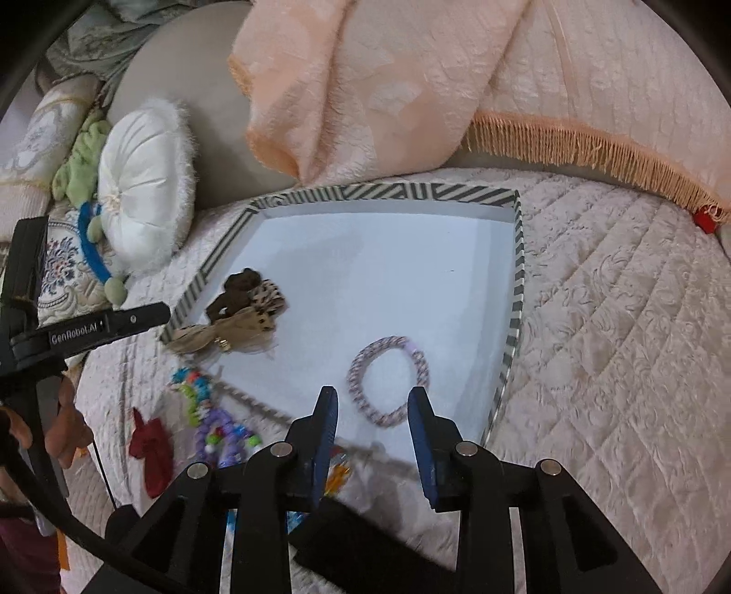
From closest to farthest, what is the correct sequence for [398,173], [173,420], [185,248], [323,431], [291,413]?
1. [323,431]
2. [291,413]
3. [173,420]
4. [398,173]
5. [185,248]

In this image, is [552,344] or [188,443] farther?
[188,443]

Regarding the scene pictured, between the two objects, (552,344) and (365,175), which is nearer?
(552,344)

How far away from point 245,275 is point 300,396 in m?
0.151

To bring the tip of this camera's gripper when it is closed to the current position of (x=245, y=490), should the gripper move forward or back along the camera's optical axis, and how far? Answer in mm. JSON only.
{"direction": "back", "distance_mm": 70}

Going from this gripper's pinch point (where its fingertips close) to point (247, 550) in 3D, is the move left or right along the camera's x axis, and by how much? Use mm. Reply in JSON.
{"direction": "left", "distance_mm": 27}

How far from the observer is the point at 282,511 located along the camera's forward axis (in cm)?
5.8

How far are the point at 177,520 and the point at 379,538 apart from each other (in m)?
0.116

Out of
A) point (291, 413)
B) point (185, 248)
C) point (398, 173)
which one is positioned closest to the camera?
point (291, 413)

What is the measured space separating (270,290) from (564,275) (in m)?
0.268

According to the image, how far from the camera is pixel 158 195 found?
35.0 cm

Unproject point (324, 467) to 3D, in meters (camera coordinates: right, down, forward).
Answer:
(-0.014, 0.046, 0.082)

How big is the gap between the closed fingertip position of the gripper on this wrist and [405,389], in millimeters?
59

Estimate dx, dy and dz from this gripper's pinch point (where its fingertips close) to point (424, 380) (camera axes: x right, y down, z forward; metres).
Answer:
(0.036, 0.000, 0.048)

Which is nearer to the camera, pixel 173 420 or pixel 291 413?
pixel 291 413

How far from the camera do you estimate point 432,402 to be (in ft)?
0.567

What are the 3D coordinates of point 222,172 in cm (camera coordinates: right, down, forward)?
(-29.4, -30.7, 45.5)

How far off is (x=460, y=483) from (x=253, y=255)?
334mm

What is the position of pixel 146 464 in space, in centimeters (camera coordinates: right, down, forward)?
(-22.3, 14.1, 19.2)

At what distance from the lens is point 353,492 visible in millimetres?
158

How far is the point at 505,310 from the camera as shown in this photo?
7.39 inches

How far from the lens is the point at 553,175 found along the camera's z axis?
249mm

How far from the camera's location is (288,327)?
24.3cm

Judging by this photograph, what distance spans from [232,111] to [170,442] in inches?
19.76

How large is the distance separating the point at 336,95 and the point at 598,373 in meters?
0.395

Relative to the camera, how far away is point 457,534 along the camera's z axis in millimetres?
126

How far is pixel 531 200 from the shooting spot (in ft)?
0.781
